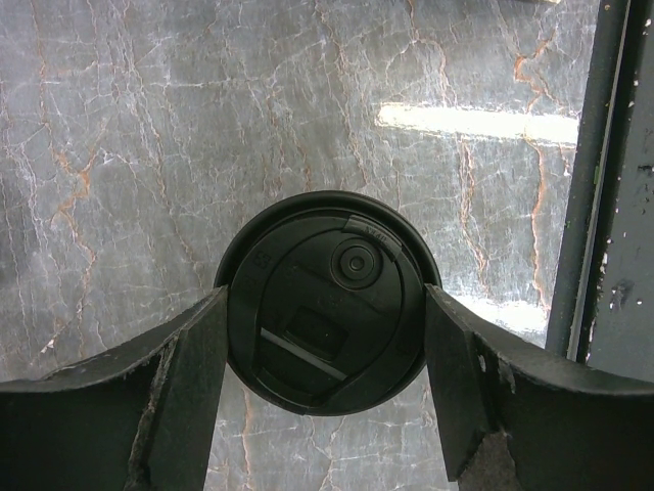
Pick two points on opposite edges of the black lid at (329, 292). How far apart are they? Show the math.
Actual span ≈ 8.2 cm
Opposite edges: (312, 192), (350, 412)
Span in pixels = √((350 - 312)² + (412 - 192)²) = 223 px
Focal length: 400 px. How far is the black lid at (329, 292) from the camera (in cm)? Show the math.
Distance = focal length × actual span / span in pixels = 400 × 8.2 / 223 = 14.7 cm
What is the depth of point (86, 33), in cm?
24.1
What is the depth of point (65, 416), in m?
0.054
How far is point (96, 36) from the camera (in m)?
0.241
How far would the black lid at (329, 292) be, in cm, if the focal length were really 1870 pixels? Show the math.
Distance = focal length × actual span / span in pixels = 1870 × 8.2 / 223 = 68.8 cm
